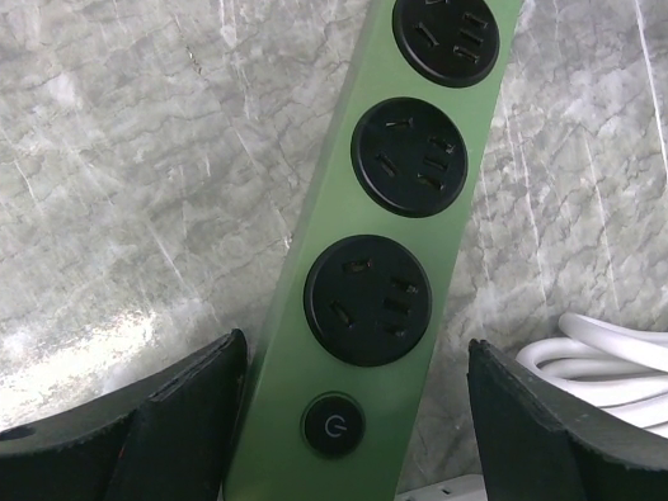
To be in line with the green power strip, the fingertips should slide 0.1 inches to the left.
